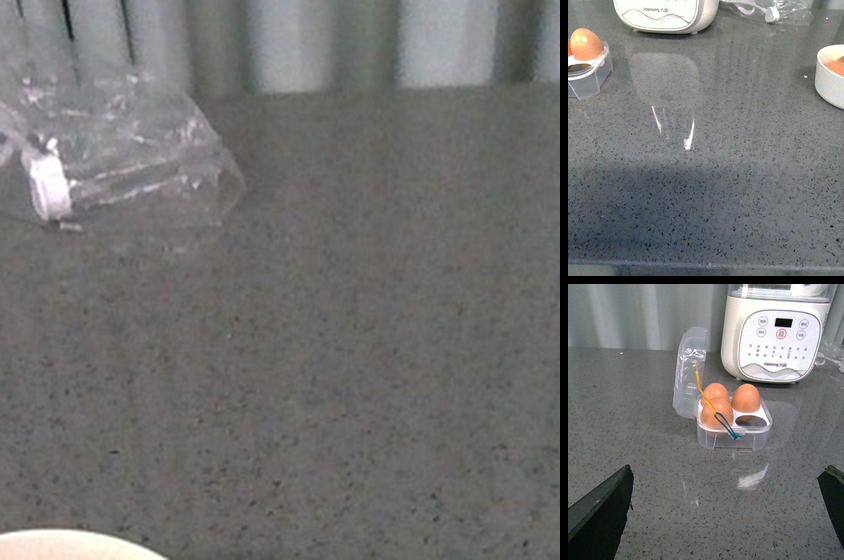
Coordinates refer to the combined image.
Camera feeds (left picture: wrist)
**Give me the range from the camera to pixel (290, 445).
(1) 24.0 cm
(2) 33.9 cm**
(2) 33.9 cm

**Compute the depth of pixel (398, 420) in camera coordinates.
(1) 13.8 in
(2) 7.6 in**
(1) 13.8 in

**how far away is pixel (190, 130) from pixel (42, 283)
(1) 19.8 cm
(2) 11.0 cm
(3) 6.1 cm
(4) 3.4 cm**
(2) 11.0 cm

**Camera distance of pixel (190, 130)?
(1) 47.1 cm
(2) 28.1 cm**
(1) 47.1 cm

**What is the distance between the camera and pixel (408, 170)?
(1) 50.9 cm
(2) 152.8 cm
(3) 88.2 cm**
(1) 50.9 cm

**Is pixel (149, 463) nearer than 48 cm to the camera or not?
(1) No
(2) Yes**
(2) Yes

